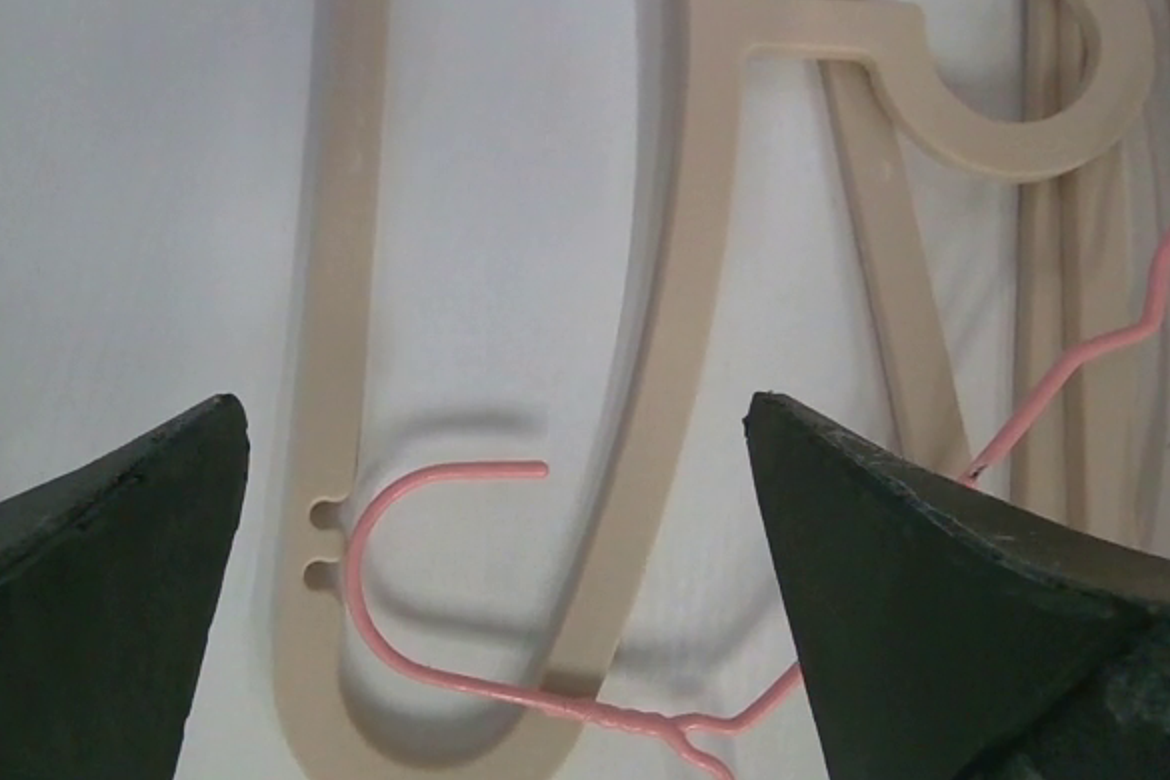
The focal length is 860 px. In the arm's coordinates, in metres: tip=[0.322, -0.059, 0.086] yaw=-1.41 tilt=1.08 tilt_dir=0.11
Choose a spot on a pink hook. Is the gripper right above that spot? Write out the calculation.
Pink hook: at (455, 473)
Going straight down, the gripper lands at: (472, 441)
Error right in the picture: about -0.004 m
Error up in the picture: about -0.008 m
Picture right, in the arm's axes = (cos(yaw), sin(yaw)) = (cos(-1.41), sin(-1.41)) = (0.160, -0.987)
Picture up, in the arm's axes = (-sin(yaw), cos(yaw)) = (0.987, 0.160)
Move = error right * picture right + error up * picture up = -0.004 * (0.160, -0.987) + (-0.008) * (0.987, 0.160) = (-0.009, 0.003) m
Target = tip + move = (0.322, -0.059) + (-0.009, 0.003) = (0.313, -0.056) m
Length of the move = sqrt((-0.009)^2 + 0.003^2) = 0.009 m
Lined up (within 0.02 m)? 0.009 < 0.02, so yes
